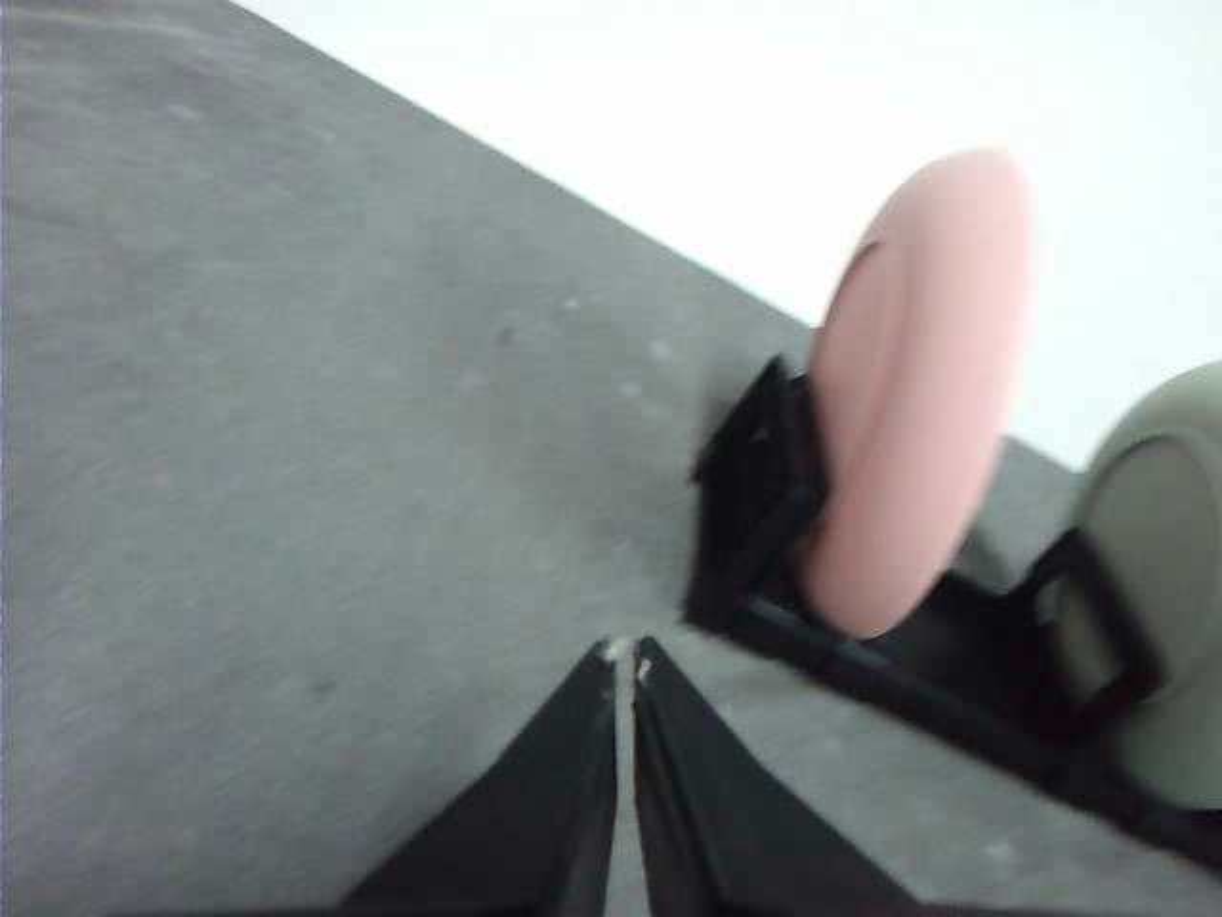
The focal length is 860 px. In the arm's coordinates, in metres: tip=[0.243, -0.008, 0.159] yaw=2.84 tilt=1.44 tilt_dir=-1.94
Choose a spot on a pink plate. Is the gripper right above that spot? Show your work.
Pink plate: pixel (927, 381)
Where the gripper would land: below the image
Gap right in the image ≈ 0.098 m
Gap up in the image ≈ 0.166 m
Image right, in the arm's axes = (cos(yaw), sin(yaw)) = (cos(2.84), sin(2.84)) = (-0.955, 0.297)
Image up, in the arm's axes = (-sin(yaw), cos(yaw)) = (-0.297, -0.955)
Move = gap right × image right + gap up × image up = 0.098 × (-0.955, 0.297) + 0.166 × (-0.297, -0.955) = (-0.143, -0.129) m
New position = tip + move = (0.243, -0.008) + (-0.143, -0.129) = (0.100, -0.137) m
Distance to move = √((-0.143)² + (-0.129)²) = 0.193 m
Lined up (within 0.02 m)? 0.193 ≥ 0.02, so no
